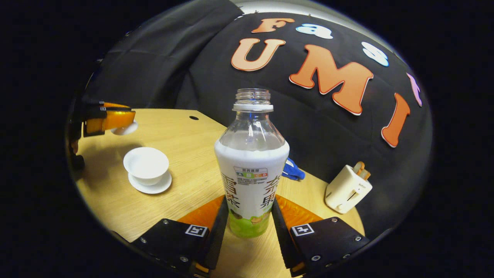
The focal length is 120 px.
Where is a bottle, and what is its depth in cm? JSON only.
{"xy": [251, 146], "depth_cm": 7.1}
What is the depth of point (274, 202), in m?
0.113
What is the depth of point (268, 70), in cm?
48.1
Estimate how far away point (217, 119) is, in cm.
67.5
